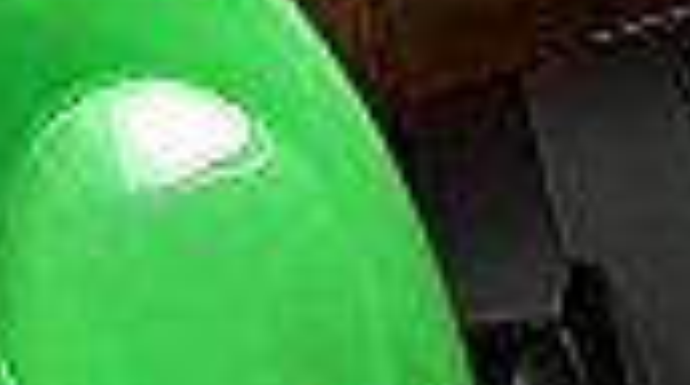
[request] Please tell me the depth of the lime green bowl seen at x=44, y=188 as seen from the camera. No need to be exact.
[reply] 18 cm
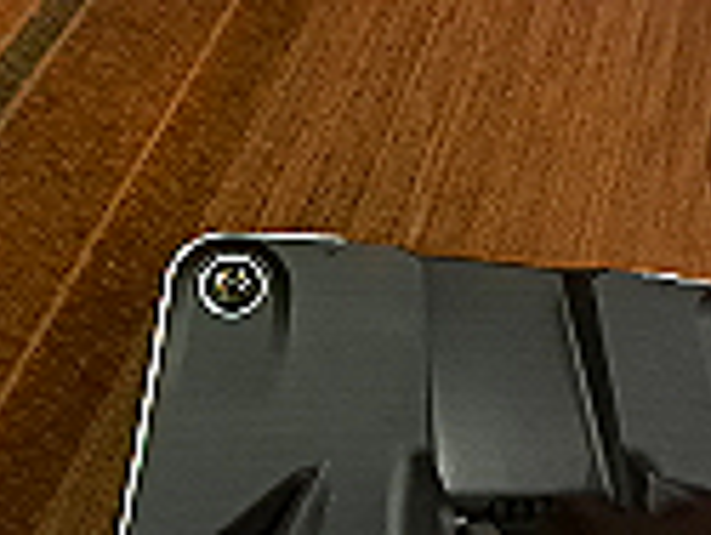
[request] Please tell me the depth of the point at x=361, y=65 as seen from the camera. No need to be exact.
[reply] 87 cm
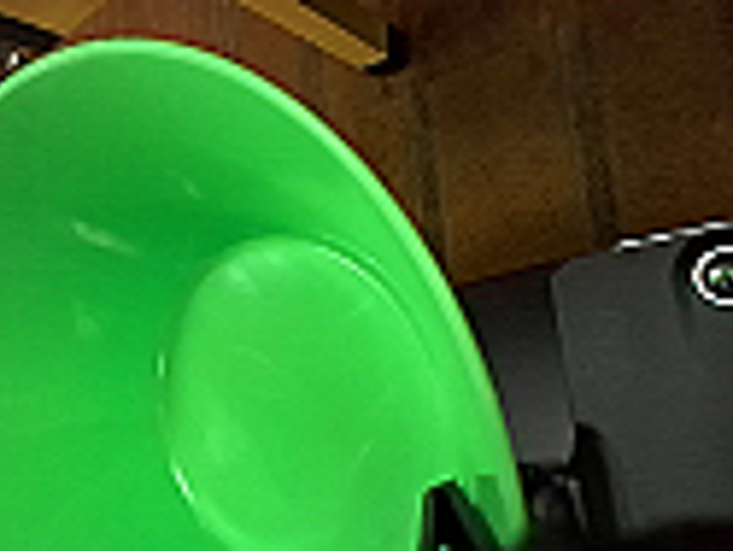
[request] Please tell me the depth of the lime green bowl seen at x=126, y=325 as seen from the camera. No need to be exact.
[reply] 20 cm
